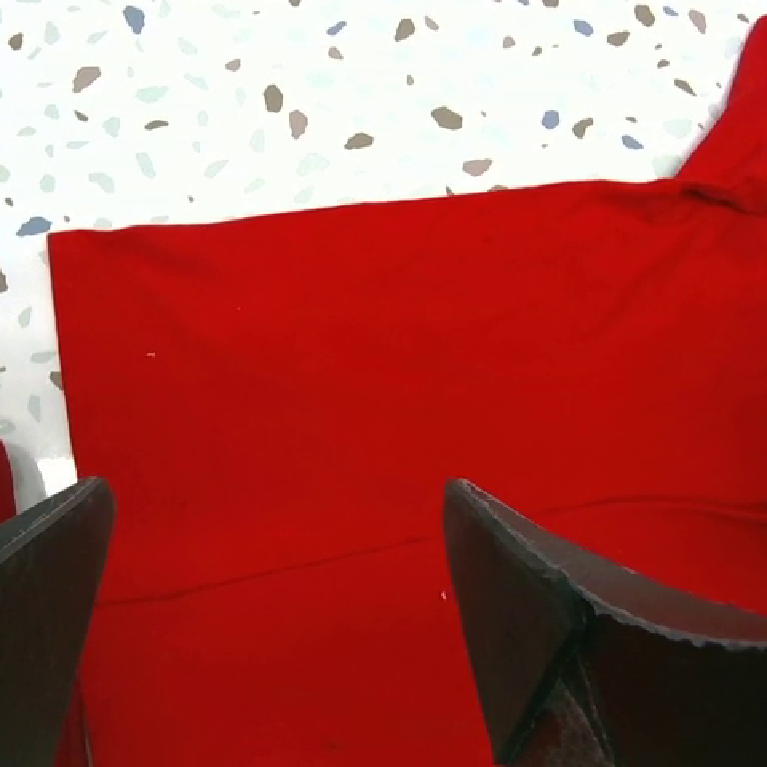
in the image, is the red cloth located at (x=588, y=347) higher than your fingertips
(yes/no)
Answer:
yes
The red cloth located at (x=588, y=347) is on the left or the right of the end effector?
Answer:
right
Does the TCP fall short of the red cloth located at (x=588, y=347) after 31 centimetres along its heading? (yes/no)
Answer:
no
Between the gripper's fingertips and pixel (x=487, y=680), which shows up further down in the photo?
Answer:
pixel (x=487, y=680)
